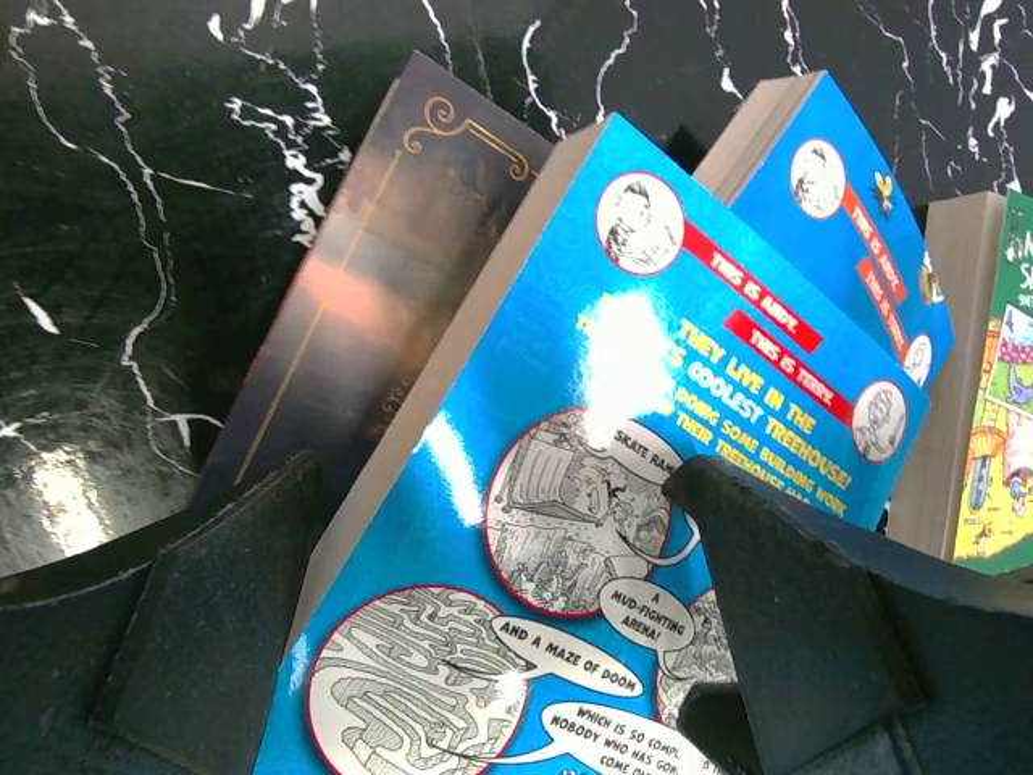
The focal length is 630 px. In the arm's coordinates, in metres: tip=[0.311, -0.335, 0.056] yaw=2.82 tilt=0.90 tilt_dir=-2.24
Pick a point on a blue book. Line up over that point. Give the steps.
Blue book: pixel (514, 620)
Where the gripper would land: (510, 475)
Error right in the picture ≈ -0.005 m
Error up in the picture ≈ -0.028 m
Picture right, in the arm's axes = (cos(yaw), sin(yaw)) = (cos(2.82), sin(2.82)) = (-0.949, 0.316)
Picture up, in the arm's axes = (-sin(yaw), cos(yaw)) = (-0.316, -0.949)
Move = error right · picture right + error up · picture up = -0.005 · (-0.949, 0.316) + (-0.028) · (-0.316, -0.949) = (0.014, 0.025) m
Target = tip + move = (0.311, -0.335) + (0.014, 0.025) = (0.325, -0.310) m
Length of the move = √(0.014² + 0.025²) = 0.029 m
Already lined up (within 0.02 m)? 0.029 ≥ 0.02, so no
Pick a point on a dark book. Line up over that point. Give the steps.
Dark book: pixel (446, 165)
Where the gripper would land: (510, 475)
Error right in the picture ≈ -0.009 m
Error up in the picture ≈ 0.078 m
Picture right, in the arm's axes = (cos(yaw), sin(yaw)) = (cos(2.82), sin(2.82)) = (-0.949, 0.316)
Picture up, in the arm's axes = (-sin(yaw), cos(yaw)) = (-0.316, -0.949)
Move = error right · picture right + error up · picture up = -0.009 · (-0.949, 0.316) + 0.078 · (-0.316, -0.949) = (-0.016, -0.077) m
Target = tip + move = (0.311, -0.335) + (-0.016, -0.077) = (0.295, -0.412) m
Length of the move = √((-0.016)² + (-0.077)²) = 0.079 m
Already lined up (within 0.02 m)? 0.079 ≥ 0.02, so no
